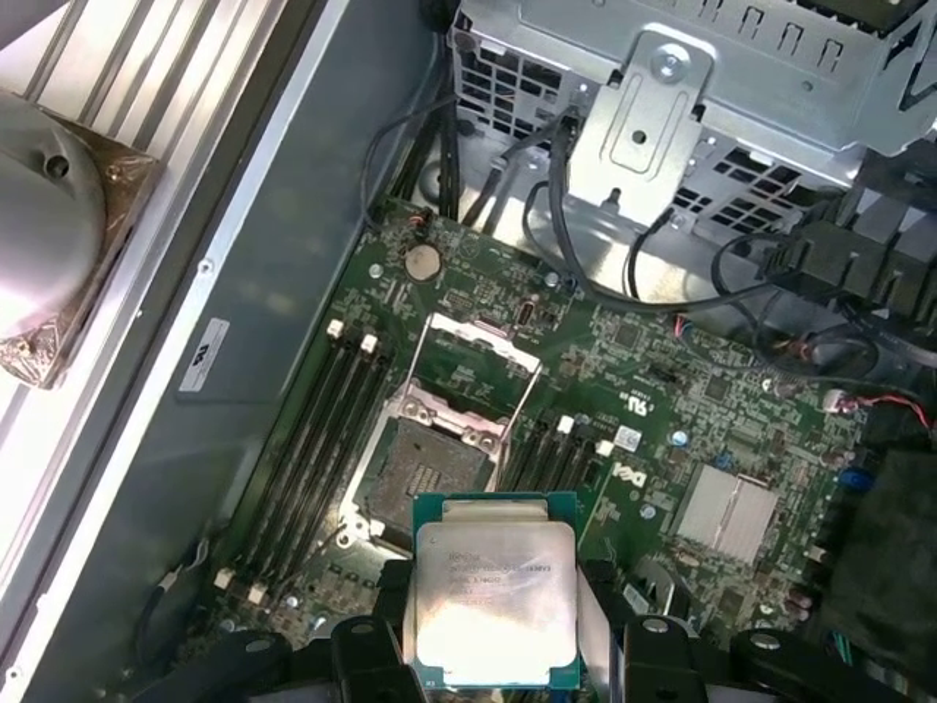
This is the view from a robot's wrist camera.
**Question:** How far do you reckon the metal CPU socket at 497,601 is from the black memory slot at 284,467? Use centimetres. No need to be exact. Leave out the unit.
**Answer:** 21

